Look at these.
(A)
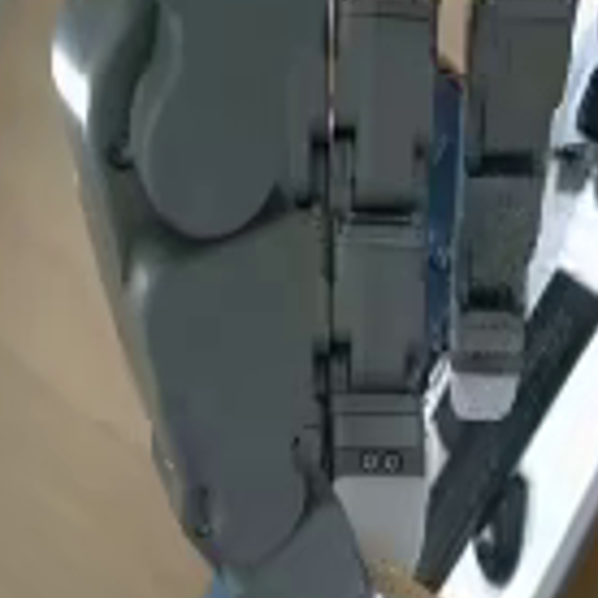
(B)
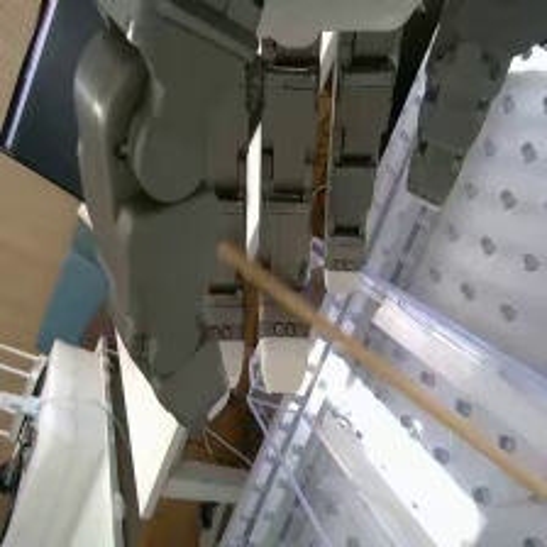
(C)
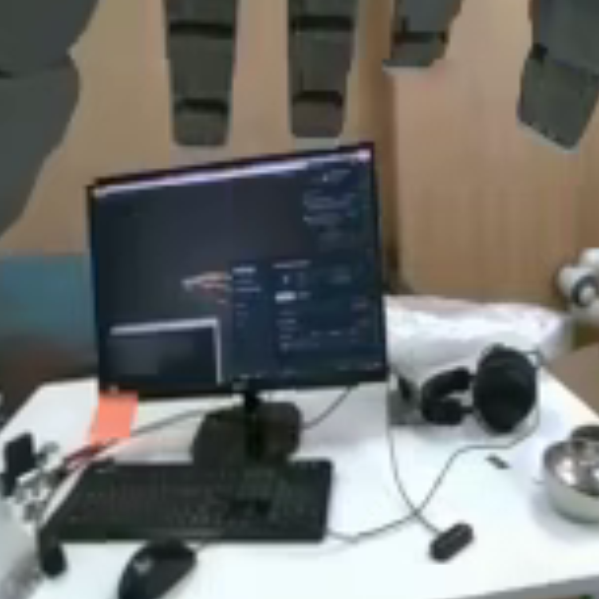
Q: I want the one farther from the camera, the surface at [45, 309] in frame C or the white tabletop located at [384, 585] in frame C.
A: surface at [45, 309] in frame C
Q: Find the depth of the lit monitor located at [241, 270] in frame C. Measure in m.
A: 1.00
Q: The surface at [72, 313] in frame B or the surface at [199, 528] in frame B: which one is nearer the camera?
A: surface at [199, 528] in frame B
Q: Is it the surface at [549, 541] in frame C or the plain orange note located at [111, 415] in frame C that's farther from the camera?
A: plain orange note located at [111, 415] in frame C
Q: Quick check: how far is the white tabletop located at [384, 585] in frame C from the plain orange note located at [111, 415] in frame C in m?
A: 0.55
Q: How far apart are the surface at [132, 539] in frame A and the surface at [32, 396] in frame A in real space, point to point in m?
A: 0.65
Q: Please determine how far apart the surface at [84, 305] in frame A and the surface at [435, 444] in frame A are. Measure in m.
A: 2.13
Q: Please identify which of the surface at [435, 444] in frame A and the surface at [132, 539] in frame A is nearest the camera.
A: surface at [435, 444] in frame A
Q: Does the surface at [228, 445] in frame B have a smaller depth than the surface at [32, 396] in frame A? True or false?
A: True.
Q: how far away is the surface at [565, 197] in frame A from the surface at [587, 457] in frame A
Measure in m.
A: 0.48
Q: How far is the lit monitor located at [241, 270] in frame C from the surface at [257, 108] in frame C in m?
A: 1.80
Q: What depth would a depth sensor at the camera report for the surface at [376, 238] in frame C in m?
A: 0.98
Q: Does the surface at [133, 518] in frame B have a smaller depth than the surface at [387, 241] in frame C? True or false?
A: True.
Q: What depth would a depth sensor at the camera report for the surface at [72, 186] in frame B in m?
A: 0.80
